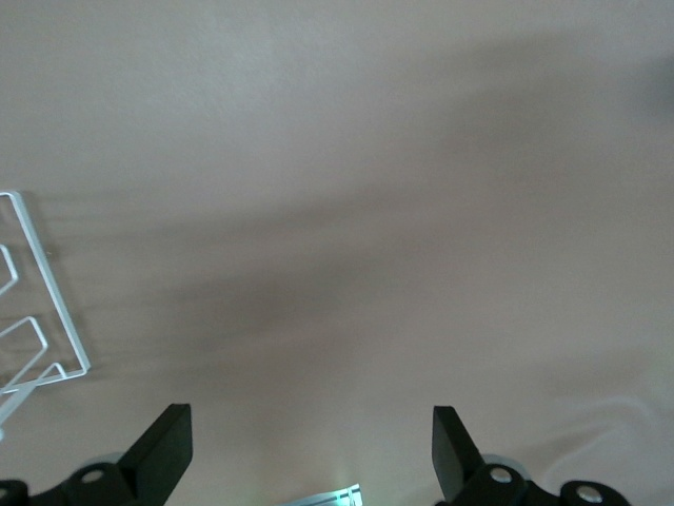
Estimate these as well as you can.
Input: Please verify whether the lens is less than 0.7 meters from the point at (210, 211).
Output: Yes.
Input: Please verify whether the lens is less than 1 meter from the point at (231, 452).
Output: Yes.
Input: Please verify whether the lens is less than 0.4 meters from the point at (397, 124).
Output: No.
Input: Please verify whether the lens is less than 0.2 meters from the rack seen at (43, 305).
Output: No.
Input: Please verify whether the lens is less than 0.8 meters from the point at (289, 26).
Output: Yes.
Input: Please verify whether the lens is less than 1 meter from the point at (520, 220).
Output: Yes.
